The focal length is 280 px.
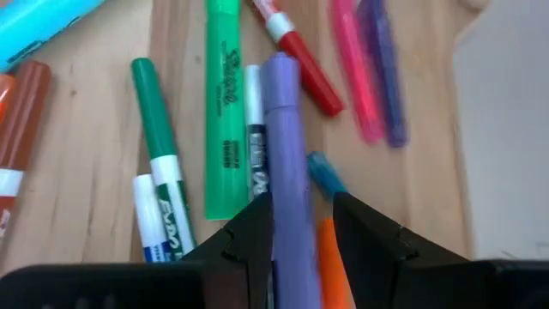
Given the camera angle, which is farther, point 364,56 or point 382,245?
point 364,56

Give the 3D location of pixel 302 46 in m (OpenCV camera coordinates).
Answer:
(0.012, -0.054, 0.140)

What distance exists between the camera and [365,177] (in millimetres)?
140

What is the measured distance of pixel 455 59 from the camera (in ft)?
0.52

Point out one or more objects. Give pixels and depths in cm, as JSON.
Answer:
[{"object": "green marker", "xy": [221, 112], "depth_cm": 12.1}, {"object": "purple marker", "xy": [287, 145], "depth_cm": 12.4}]

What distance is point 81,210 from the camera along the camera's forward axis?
117 mm

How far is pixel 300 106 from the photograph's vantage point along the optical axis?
0.462ft

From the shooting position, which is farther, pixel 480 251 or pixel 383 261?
pixel 480 251

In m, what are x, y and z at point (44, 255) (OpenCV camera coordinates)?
(-0.095, 0.041, 0.112)

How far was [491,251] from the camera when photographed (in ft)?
0.43

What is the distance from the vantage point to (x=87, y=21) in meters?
0.13

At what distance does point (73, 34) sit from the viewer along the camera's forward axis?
0.13m

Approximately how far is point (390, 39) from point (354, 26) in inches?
0.91

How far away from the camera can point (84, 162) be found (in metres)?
0.12

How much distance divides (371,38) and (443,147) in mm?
71

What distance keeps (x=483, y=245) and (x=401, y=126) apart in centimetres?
7.0

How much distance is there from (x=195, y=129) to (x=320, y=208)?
70mm

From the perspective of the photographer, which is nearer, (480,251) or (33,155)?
(33,155)
